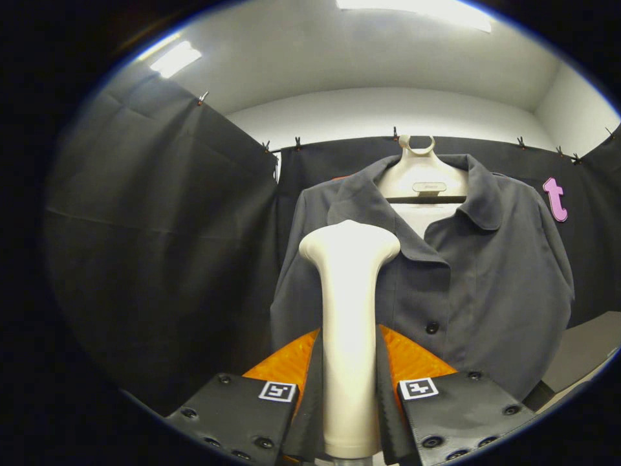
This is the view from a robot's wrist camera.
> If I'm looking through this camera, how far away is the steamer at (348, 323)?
Approx. 113 millimetres
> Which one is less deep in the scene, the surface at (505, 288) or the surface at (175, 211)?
The surface at (505, 288)
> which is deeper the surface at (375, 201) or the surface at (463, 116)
The surface at (463, 116)
